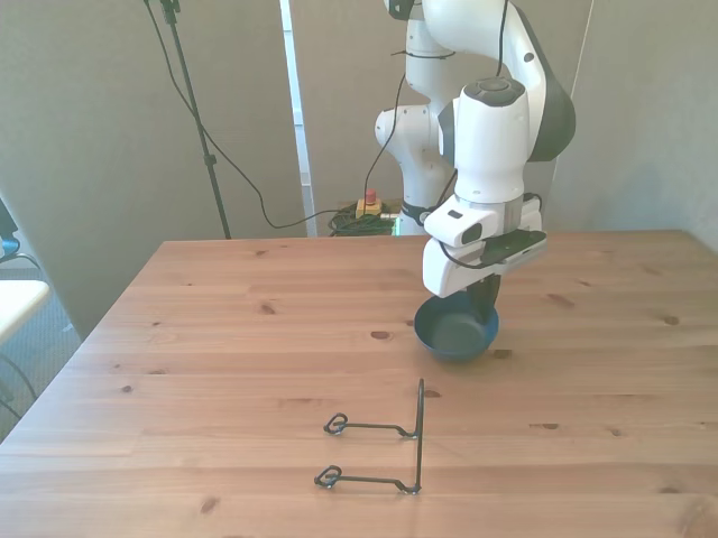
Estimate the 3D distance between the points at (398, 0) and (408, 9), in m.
0.027
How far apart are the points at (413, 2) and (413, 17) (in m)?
0.035
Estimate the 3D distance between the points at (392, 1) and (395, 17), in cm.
3.6
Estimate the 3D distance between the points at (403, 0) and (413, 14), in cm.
3.8
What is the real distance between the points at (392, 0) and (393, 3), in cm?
0.6
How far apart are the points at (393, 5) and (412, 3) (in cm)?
3.5
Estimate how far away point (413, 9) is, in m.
0.808
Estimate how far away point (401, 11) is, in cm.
81.1
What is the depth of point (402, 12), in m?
0.813
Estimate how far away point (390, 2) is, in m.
0.803
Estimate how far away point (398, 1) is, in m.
0.791
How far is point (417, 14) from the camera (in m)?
0.818
